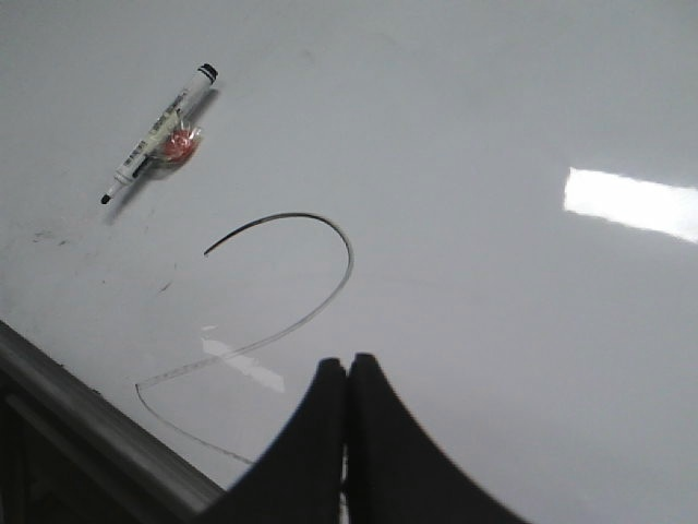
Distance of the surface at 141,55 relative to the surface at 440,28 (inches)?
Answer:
10.9 in
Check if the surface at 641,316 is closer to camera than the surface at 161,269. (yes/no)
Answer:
yes
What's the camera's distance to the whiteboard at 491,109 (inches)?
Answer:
14.3 in
